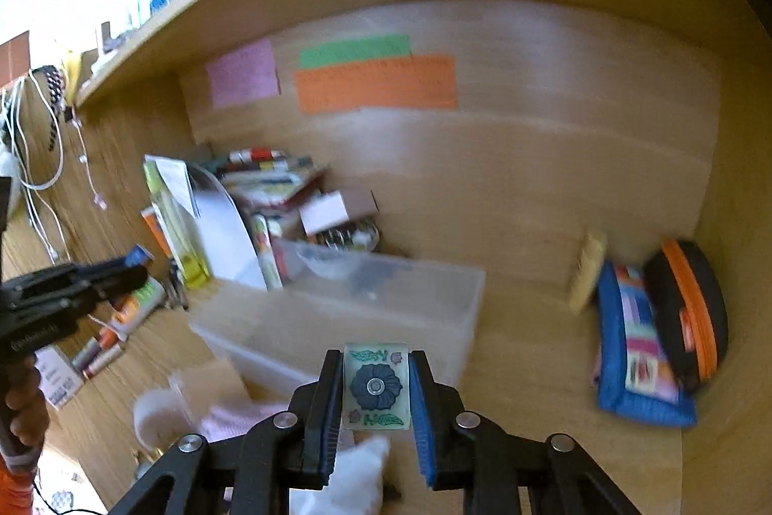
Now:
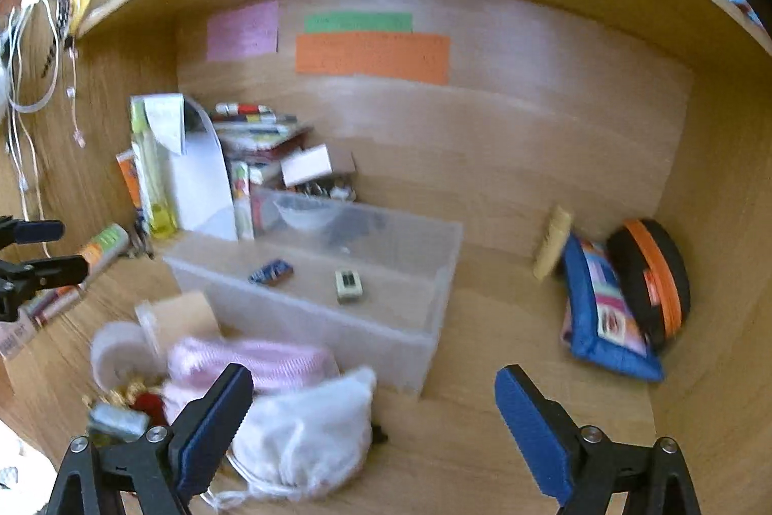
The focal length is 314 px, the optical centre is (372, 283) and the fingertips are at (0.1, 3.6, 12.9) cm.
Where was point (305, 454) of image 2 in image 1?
out of view
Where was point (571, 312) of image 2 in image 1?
[601, 357]
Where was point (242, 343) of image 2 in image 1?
[268, 408]
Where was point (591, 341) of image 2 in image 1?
[618, 393]
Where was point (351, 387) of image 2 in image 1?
[361, 458]
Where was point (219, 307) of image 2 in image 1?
[245, 371]
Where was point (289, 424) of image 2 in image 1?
[301, 496]
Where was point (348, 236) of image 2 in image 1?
[374, 282]
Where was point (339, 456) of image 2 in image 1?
out of view
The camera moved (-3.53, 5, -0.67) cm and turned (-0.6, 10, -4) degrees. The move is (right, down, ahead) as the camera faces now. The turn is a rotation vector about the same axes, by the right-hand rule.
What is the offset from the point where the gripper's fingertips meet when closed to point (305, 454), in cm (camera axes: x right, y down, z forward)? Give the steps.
Match in image 1: out of view, so can't triangulate
Depth by eye ~ 15.6 cm
Right of the camera ~ -3.8 cm
Down from the camera ~ 9.7 cm
Offset = (right, down, depth) - fingertips = (-3.8, 9.7, 15.6) - (0.1, 3.6, 12.9) = (-3.9, 6.1, 2.7) cm
Between the fingers? no
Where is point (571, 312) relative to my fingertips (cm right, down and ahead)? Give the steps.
Match in image 1: (601, 357)
Lens distortion: too large to triangulate
Depth by eye ~ 27.4 cm
Right of the camera ~ 20.3 cm
Down from the camera ~ 2.9 cm
Offset = (right, down, depth) - fingertips = (20.3, 2.9, 27.4) - (0.1, 3.6, 12.9) = (20.2, -0.7, 14.5) cm
Between the fingers? no
